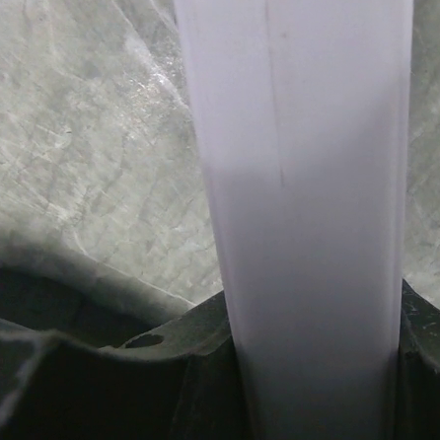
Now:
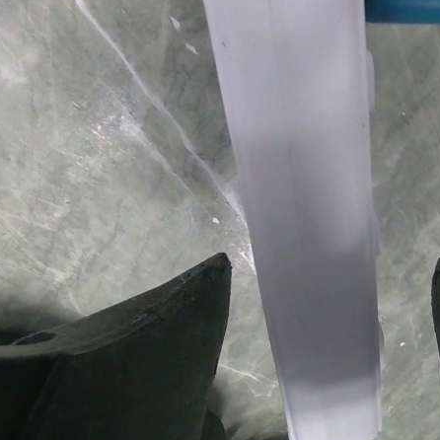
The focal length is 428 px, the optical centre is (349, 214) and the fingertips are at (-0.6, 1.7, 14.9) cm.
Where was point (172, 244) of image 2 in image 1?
[183, 187]
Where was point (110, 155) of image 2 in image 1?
[114, 79]
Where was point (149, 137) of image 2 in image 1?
[157, 60]
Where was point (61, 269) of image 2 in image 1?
[65, 207]
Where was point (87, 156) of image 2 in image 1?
[88, 78]
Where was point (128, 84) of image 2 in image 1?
out of view
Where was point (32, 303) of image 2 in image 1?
[35, 241]
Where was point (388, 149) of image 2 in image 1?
[434, 92]
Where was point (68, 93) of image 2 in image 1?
[64, 0]
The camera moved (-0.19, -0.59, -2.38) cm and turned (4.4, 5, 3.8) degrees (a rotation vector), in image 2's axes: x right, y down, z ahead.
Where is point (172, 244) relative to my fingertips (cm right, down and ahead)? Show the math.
Match in image 1: (183, 187)
Lens distortion: small
Corrected for the turn = (183, 187) rotated by (-4.4, -5, -3.8) degrees = (138, 232)
Shift in x = 138 - 172 = -34 px
Pixels from centre = 138 - 349 = -211 px
Depth = (focal length × move right - pixels from centre × move ahead) / shift = (428 × (-0.19) - (-211) × (-2.38)) / (-34) = (-81.32 - 502.18) / (-34) = -583.5 / (-34) = 17.2 cm
Right of the camera = (x - centre x) × depth / focal length = (172 - 349) × 17.2 / 428 = -7.1 cm
Down from the camera = (y - centre y) × depth / focal length = (244 - 214) × 17.2 / 428 = 1.2 cm
From the fingertips = (right, down, depth) - fingertips = (-7.1, 1.2, 17.2) - (-0.6, 1.7, 14.9) = (-6.5, -0.5, 2.3) cm
Between the fingers? no
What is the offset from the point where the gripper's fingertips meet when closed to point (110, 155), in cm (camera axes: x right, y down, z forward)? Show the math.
Match in image 1: (114, 79)
Lens distortion: small
Corrected for the turn = (114, 79) rotated by (-4.4, -5, -3.8) degrees = (60, 126)
Shift in x = 60 - 110 = -50 px
Pixels from centre = 60 - 349 = -289 px
Depth = (focal length × move right - pixels from centre × move ahead) / shift = (428 × (-0.19) - (-289) × (-2.38)) / (-50) = (-81.32 - 687.82) / (-50) = -769.14 / (-50) = 15.4 cm
Right of the camera = (x - centre x) × depth / focal length = (110 - 349) × 15.4 / 428 = -8.6 cm
Down from the camera = (y - centre y) × depth / focal length = (155 - 214) × 15.4 / 428 = -2.1 cm
From the fingertips = (right, down, depth) - fingertips = (-8.6, -2.1, 15.4) - (-0.6, 1.7, 14.9) = (-8.0, -3.8, 0.5) cm
Between the fingers? no
